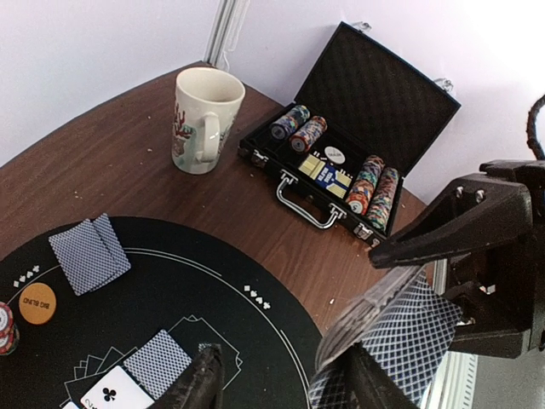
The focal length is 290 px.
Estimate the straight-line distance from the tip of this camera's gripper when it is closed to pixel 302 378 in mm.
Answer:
251

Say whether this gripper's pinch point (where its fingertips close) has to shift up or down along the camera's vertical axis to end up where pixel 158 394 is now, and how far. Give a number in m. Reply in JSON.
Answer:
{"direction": "down", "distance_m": 0.131}

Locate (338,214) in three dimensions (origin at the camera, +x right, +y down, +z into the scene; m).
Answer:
(0.091, 0.002, 0.447)

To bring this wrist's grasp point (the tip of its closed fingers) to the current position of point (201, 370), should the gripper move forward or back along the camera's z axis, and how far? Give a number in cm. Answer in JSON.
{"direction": "back", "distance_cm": 1.9}

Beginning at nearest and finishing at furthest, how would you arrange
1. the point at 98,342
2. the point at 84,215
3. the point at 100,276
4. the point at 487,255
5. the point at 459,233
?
the point at 459,233
the point at 487,255
the point at 98,342
the point at 100,276
the point at 84,215

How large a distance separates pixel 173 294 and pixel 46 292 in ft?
0.503

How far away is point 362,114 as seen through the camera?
563mm

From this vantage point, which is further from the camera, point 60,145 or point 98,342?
point 60,145

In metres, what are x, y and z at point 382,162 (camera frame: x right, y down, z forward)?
(0.210, -0.105, 0.559)

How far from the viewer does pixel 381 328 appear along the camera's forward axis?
0.093 metres

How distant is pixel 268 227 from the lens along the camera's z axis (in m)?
0.415

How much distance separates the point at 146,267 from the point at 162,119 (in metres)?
0.282

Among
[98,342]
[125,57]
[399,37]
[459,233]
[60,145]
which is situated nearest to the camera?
[459,233]

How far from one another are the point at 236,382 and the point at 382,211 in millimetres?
347

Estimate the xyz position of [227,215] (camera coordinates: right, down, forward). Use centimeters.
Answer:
(-7.5, 0.3, 40.1)

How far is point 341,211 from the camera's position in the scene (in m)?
0.447

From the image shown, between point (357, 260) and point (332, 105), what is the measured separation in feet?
1.097

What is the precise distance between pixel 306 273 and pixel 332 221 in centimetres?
10.0

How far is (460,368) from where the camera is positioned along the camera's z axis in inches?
14.89

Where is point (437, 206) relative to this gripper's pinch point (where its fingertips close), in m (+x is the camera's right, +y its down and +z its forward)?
(0.083, -0.056, 0.045)

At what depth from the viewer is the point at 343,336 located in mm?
85

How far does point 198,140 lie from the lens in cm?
35.8

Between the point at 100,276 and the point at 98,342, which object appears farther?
the point at 100,276

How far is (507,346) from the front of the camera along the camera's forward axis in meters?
0.103

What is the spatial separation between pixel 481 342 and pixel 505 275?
0.041 m

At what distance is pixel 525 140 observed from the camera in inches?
17.87
